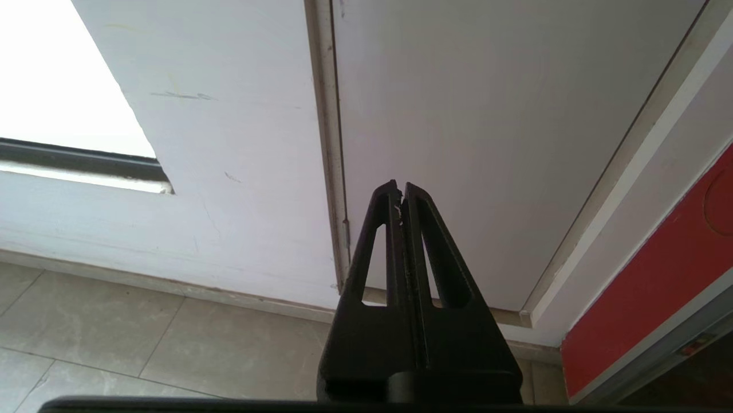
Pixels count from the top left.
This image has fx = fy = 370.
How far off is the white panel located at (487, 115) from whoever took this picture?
638 mm.
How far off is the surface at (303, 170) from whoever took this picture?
774 mm.
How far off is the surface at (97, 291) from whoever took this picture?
1319 mm.
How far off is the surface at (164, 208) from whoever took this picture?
970 mm.
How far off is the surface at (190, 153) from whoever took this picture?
802 mm.
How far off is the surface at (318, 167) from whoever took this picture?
760 mm.
